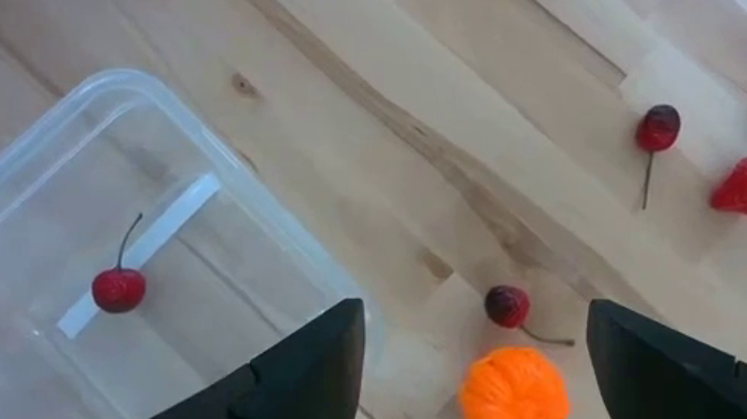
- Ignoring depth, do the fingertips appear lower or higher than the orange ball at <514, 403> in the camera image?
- The fingertips are higher in the camera image.
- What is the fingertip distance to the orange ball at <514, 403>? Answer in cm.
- The orange ball at <514, 403> is 13.0 cm away.
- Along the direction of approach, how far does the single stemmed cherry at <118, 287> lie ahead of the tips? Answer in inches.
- Approximately 4.8 in.
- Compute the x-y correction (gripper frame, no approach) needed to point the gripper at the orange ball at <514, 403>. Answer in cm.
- In the gripper's own frame, pointing the fingers straight at the orange ball at <514, 403> calls for a shift of 2.1 cm right and 9.4 cm down.
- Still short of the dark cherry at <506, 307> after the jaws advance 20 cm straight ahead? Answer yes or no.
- No.
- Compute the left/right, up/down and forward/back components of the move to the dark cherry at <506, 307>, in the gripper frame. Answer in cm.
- Move 2.0 cm right, 6.3 cm down and 12.1 cm forward.
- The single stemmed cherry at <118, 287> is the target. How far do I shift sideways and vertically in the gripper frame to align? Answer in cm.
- It's 17.0 cm left and 5.2 cm down.
